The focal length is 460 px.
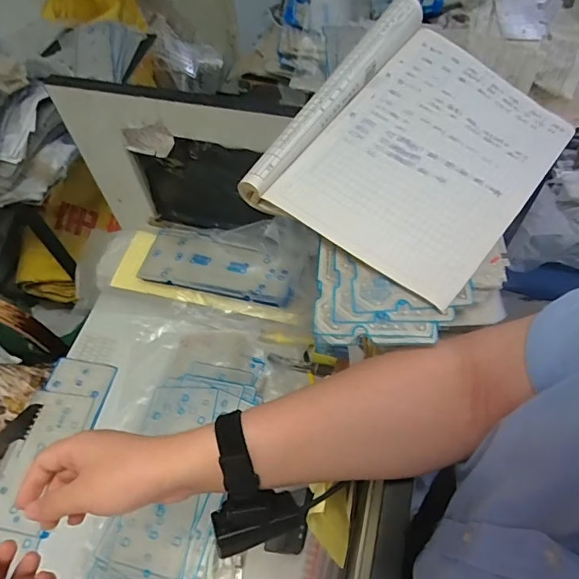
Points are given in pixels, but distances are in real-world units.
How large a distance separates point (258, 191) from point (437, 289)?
17.5 cm

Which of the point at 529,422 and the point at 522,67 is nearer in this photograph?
the point at 529,422

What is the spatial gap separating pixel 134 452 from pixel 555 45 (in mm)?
1279

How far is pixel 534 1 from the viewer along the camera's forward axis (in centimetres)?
113.8

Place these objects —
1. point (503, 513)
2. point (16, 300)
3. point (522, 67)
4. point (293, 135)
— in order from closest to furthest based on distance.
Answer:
point (503, 513), point (293, 135), point (522, 67), point (16, 300)

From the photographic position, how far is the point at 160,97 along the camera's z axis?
69.1cm

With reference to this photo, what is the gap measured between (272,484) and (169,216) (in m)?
0.67

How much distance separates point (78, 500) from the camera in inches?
13.01

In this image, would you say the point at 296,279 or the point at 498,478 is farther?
the point at 296,279

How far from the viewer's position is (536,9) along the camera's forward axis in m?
1.14

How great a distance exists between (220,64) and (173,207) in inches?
68.14

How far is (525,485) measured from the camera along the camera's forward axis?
0.27 metres

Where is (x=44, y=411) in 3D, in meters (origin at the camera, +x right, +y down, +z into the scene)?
(-0.423, 0.212, 0.799)

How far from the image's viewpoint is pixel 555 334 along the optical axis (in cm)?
29.0

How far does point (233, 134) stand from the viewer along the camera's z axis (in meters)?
0.70

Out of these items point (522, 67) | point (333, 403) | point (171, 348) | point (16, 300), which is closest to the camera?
point (333, 403)

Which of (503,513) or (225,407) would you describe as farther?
(225,407)

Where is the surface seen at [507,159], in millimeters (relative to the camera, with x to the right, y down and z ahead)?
(209, -123, 439)

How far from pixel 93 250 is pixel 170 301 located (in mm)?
205

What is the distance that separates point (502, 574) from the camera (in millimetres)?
248

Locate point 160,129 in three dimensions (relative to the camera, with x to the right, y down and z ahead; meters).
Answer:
(-0.198, -0.244, 0.731)

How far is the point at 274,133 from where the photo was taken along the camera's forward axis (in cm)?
67.6

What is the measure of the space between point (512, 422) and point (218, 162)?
1.957 ft
